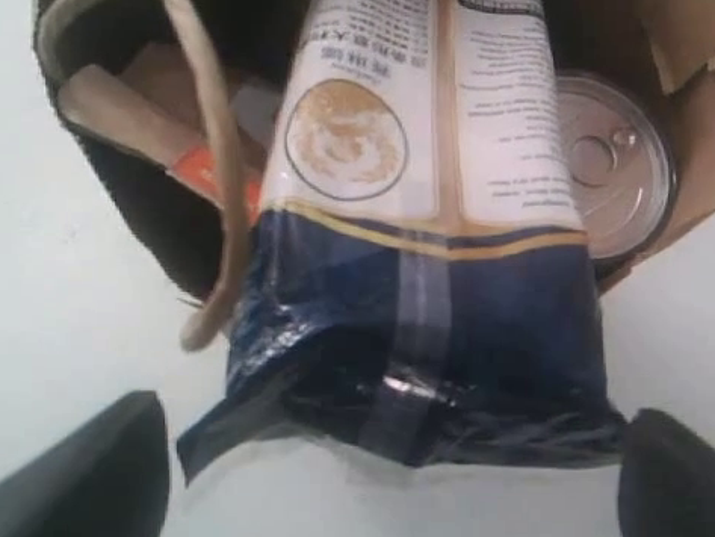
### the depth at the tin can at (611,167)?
Close to 201 mm.

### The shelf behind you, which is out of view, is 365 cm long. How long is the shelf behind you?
It is 365 cm long.

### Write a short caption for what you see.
A white and navy packet with a round food picture sticks out of a brown paper bag on a white surface.

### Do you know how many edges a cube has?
Yes, a cube has 12 edges.

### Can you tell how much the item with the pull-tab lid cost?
No, I can't tell its price from the photo.

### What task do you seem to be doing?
I seem to be taking groceries out of a paper bag or packing them into it.

